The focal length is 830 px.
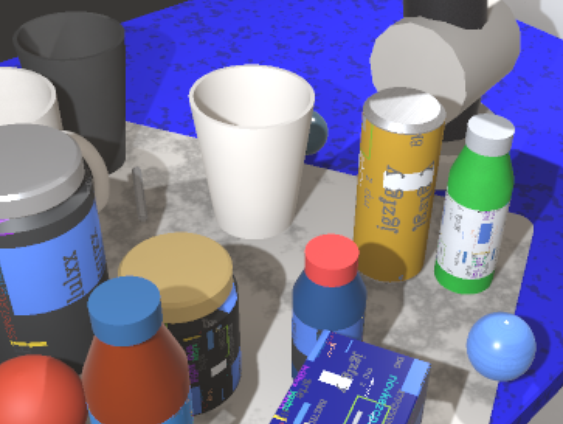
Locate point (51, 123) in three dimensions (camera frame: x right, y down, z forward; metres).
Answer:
(-0.151, -0.059, 0.575)

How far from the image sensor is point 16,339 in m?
0.490

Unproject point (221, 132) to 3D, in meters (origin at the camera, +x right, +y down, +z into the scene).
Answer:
(-0.039, -0.052, 0.558)

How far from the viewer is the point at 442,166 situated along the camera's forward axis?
657mm

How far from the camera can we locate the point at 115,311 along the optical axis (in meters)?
0.363

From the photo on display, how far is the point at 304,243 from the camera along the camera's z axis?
622 mm

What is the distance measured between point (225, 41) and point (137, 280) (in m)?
0.537

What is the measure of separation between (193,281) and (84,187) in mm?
79

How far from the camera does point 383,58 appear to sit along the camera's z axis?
641mm

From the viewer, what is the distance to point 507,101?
789 millimetres

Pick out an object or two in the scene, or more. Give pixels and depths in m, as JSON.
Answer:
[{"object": "ball", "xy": [501, 347], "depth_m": 0.490}, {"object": "can", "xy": [396, 182], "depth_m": 0.527}, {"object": "cup", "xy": [82, 79], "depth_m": 0.618}, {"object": "bottle", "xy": [326, 295], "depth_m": 0.461}]

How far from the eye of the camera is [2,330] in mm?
488

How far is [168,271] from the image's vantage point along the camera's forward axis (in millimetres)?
460
